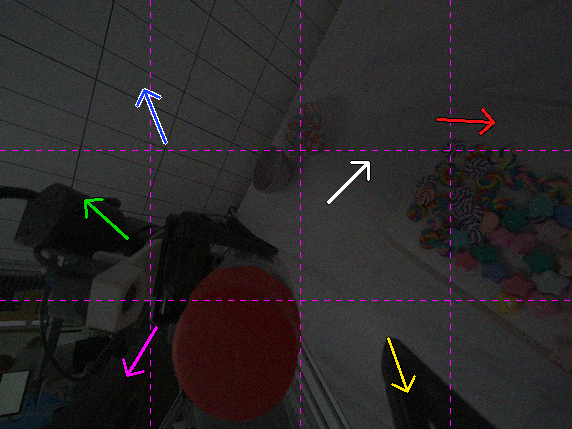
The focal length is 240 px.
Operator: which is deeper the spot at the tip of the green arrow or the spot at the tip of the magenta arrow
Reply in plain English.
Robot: Between the spot at the tip of the green arrow and the spot at the tip of the magenta arrow, the object deeper in the scene is the spot at the tip of the green arrow.
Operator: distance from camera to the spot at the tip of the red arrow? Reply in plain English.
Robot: The z-distance from the camera to the spot at the tip of the red arrow is 33.1 centimeters.
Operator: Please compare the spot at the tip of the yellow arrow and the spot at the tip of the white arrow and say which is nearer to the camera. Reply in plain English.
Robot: Comparing the spot at the tip of the yellow arrow with the spot at the tip of the white arrow, the nearer to the camera is the spot at the tip of the yellow arrow.
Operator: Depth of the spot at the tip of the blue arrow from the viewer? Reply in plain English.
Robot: The z-distance from the camera to the spot at the tip of the blue arrow is 53.2 centimeters.
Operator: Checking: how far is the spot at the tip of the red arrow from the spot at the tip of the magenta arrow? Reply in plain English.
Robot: The 3D distance between the spot at the tip of the red arrow and the spot at the tip of the magenta arrow comes to 44.0 centimeters.
